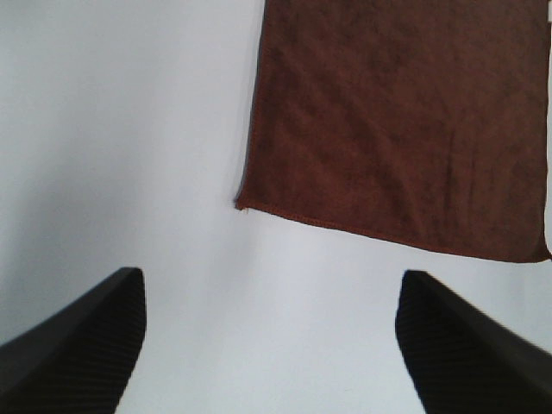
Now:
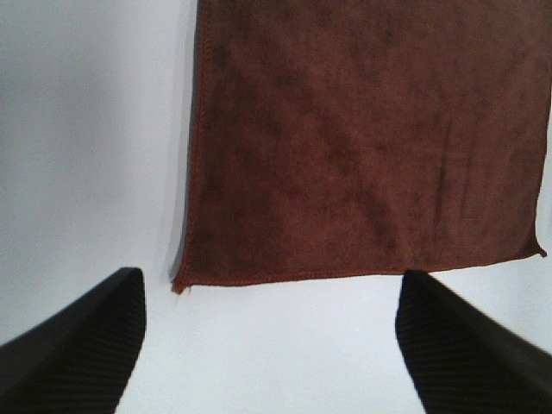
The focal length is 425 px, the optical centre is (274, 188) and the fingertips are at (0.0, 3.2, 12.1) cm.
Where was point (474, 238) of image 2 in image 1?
[484, 233]
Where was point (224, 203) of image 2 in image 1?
[274, 155]
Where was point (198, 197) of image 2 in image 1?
[256, 146]
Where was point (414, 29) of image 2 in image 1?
[418, 56]
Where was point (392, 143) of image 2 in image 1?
[403, 137]
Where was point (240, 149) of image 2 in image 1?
[286, 119]
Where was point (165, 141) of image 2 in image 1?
[236, 103]
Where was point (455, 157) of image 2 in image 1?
[460, 159]
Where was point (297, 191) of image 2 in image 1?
[327, 158]
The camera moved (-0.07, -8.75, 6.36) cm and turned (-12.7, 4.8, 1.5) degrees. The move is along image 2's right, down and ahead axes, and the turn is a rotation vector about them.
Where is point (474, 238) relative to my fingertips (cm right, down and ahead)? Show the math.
Same point in image 1: (484, 233)
Lens distortion: small
Without the rotation = (484, 233) rotated by (12.7, -4.8, -1.5) degrees = (442, 134)
Shift in y = 134 - 238 = -104 px
Pixels from centre = 134 - 188 = -54 px
Depth = (focal length · move down - pixels from centre · move ahead) / shift = (425 · (-8.75) - (-54) · 6.36) / (-104) = (-3718.75 - (-343.44)) / (-104) = -3375.31 / (-104) = 32.5 cm
Right of the camera = (x - centre x) · depth / focal length = (474 - 274) · 32.5 / 425 = 15.3 cm
Down from the camera = (y - centre y) · depth / focal length = (238 - 188) · 32.5 / 425 = 3.8 cm
Offset = (right, down, depth) - fingertips = (15.3, 3.8, 32.5) - (0.0, 3.2, 12.1) = (15.3, 0.6, 20.4) cm
Between the fingers? no
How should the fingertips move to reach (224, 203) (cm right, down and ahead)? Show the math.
Same point in image 1: (274, 155)
Lens distortion: small
Without the rotation = (274, 155) rotated by (12.7, -4.8, -1.5) degrees = (235, 57)
Shift in y = 57 - 203 = -146 px
Pixels from centre = 57 - 188 = -131 px
Depth = (focal length · move down - pixels from centre · move ahead) / shift = (425 · (-8.75) - (-131) · 6.36) / (-146) = (-3718.75 - (-833.16)) / (-146) = -2885.59 / (-146) = 19.8 cm
Right of the camera = (x - centre x) · depth / focal length = (224 - 274) · 19.8 / 425 = -2.3 cm
Down from the camera = (y - centre y) · depth / focal length = (203 - 188) · 19.8 / 425 = 0.7 cm
Offset = (right, down, depth) - fingertips = (-2.3, 0.7, 19.8) - (0.0, 3.2, 12.1) = (-2.3, -2.5, 7.7) cm
Between the fingers? no
